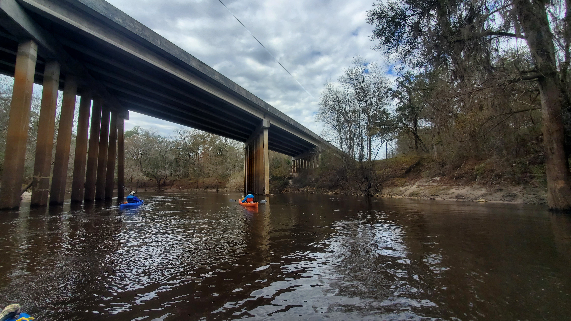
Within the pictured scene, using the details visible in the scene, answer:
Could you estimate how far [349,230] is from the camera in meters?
6.46

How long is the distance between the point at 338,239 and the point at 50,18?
14.9 m

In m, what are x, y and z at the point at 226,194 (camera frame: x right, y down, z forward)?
(-7.56, 4.39, 31.22)

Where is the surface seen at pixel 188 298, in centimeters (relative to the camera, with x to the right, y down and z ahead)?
(-104, 148, 263)

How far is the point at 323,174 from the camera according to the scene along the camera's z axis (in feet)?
102

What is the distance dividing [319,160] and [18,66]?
27502 millimetres

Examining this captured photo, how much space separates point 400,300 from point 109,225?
800 cm

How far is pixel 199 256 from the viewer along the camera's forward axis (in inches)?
167

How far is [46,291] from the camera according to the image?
279cm

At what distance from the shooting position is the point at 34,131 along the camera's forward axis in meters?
21.7

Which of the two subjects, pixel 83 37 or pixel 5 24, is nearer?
pixel 5 24

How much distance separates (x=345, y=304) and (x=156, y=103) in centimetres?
2408

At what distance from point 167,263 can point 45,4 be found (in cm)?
1345

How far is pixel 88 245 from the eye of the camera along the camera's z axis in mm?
4891

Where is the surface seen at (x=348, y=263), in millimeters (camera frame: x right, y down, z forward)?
(978, 1603, 3799)

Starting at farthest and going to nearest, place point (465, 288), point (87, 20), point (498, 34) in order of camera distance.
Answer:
1. point (87, 20)
2. point (498, 34)
3. point (465, 288)

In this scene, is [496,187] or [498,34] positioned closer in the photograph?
[498,34]

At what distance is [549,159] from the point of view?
28.7ft

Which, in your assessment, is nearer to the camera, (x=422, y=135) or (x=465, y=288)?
(x=465, y=288)

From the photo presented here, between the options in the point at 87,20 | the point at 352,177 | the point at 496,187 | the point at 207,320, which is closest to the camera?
the point at 207,320

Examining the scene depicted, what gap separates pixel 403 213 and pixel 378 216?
1318mm

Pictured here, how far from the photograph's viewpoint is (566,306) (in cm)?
244

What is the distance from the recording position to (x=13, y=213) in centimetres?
970
